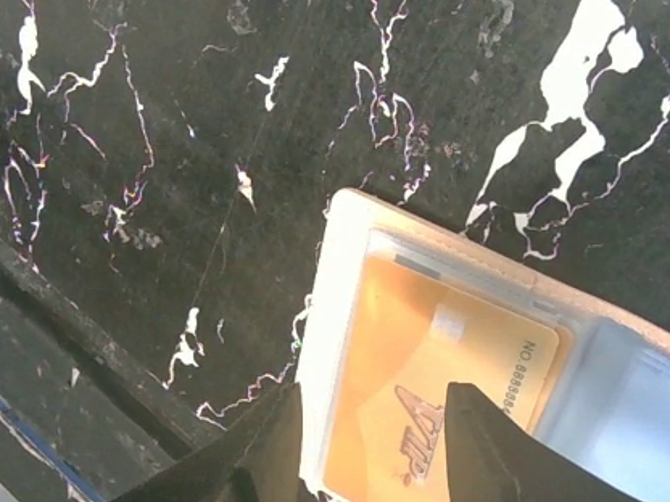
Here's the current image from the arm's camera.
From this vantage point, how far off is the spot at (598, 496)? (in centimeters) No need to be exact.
The spot at (598, 496) sits about 8 centimeters away.
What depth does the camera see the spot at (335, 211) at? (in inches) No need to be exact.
About 7 inches from the camera.
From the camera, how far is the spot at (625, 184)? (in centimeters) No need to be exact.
It's roughly 15 centimeters from the lens.
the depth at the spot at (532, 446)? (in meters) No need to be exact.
0.10 meters or so.
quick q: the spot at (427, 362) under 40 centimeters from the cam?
yes
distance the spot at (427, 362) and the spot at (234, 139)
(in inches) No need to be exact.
Estimated: 3 inches.
